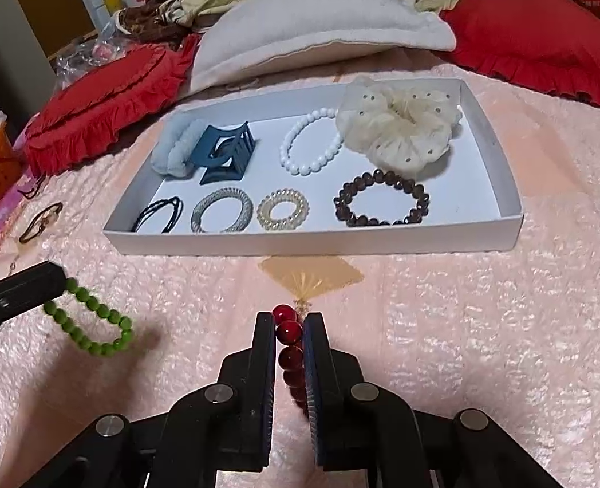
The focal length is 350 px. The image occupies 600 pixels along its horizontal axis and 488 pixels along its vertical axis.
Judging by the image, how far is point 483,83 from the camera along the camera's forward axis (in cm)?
34.2

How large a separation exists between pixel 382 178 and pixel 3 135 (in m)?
0.697

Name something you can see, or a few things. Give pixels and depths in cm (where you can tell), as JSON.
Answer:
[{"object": "green bead bracelet", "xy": [89, 323]}, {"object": "pink bedspread", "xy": [507, 343], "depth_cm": 17.7}]

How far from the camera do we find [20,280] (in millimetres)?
132

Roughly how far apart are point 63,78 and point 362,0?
0.856 metres

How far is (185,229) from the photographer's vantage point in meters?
0.300

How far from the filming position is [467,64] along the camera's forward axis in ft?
1.238

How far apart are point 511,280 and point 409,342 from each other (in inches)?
3.22

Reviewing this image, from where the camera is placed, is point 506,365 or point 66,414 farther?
point 66,414

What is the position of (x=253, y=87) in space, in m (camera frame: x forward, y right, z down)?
(0.481, -0.067, -0.231)

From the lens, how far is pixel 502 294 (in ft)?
0.647

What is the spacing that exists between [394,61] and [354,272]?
362mm

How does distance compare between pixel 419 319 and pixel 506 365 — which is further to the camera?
pixel 419 319

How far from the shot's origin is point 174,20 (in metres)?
0.780

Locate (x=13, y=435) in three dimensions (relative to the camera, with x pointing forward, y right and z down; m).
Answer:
(0.189, -0.236, 0.164)

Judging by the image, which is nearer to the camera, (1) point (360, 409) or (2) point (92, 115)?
(1) point (360, 409)

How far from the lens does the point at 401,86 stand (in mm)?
342

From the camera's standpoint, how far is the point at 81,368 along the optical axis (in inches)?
8.89
